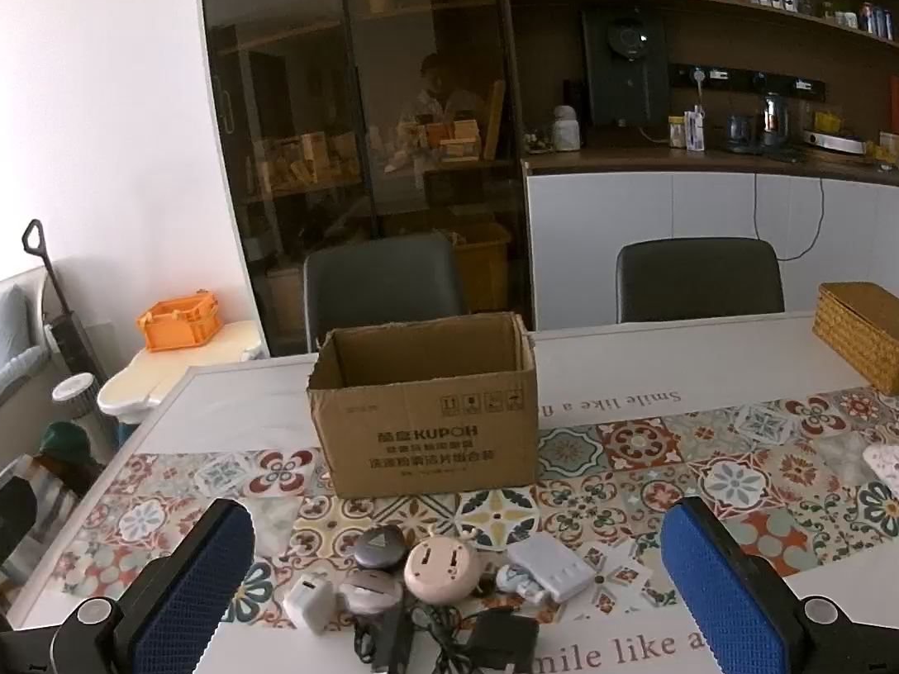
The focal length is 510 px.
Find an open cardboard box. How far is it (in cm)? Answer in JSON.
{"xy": [422, 424], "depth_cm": 50.5}
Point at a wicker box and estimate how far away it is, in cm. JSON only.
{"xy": [878, 348], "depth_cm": 58.6}
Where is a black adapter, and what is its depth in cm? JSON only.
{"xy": [502, 643], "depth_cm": 35.7}
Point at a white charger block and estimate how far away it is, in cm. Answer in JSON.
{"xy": [552, 573], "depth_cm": 41.7}
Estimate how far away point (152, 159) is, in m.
1.581
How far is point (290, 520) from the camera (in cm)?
53.6
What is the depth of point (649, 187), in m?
1.187
